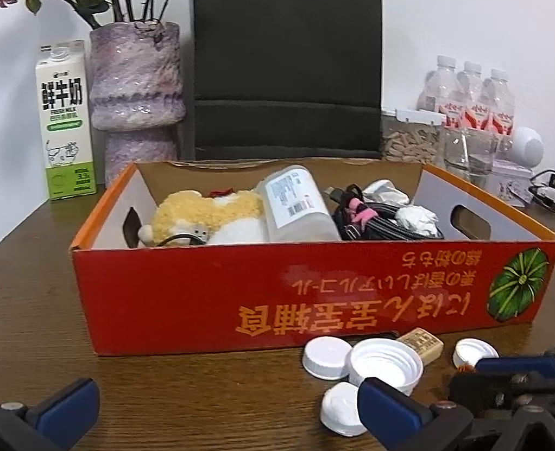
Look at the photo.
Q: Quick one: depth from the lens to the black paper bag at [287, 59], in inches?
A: 20.3
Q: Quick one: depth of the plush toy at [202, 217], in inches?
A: 12.3
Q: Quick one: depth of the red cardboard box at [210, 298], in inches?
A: 8.4
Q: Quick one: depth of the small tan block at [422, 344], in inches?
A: 9.0
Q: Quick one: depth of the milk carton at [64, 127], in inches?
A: 20.0
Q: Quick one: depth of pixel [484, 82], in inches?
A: 26.1
